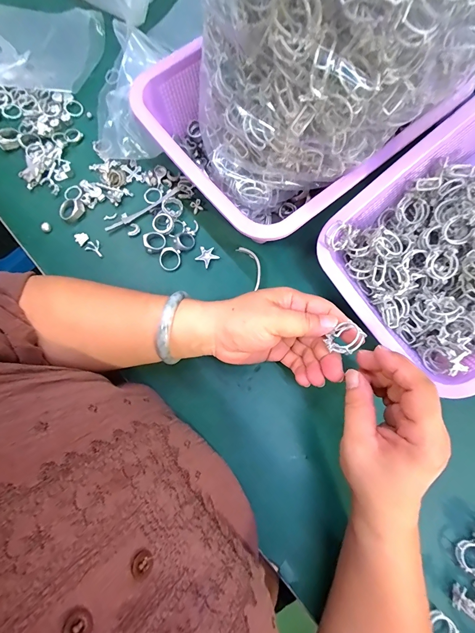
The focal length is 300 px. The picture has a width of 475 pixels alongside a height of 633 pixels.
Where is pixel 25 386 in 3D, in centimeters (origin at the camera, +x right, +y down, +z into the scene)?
(-13.8, 4.6, 19.7)

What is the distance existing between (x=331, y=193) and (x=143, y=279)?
0.696 feet

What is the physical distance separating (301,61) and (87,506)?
0.930 ft

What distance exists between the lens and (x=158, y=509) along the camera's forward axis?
7.46 inches

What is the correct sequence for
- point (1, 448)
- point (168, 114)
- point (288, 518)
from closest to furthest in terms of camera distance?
point (1, 448) → point (288, 518) → point (168, 114)

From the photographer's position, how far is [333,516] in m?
0.277

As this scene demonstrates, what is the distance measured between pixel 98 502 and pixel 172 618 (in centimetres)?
7.2

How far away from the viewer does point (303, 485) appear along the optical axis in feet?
0.954

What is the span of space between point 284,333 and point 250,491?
16.7cm

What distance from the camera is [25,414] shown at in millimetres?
175

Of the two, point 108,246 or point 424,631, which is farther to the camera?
point 108,246

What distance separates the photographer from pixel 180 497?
8.05 inches

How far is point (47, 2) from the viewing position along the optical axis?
448 millimetres

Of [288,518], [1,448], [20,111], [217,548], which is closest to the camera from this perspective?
[1,448]

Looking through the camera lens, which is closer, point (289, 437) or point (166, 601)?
point (166, 601)

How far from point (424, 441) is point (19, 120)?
1.779ft

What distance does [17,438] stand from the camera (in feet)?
0.528

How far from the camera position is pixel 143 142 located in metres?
0.357

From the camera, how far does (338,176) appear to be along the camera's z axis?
0.906ft

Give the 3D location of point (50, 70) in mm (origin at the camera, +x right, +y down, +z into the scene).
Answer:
(-241, -318, 389)

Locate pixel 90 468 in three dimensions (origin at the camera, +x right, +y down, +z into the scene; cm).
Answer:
(-8.4, 8.7, 17.3)

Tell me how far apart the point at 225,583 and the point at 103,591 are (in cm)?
7.7

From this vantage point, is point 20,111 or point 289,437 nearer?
point 289,437
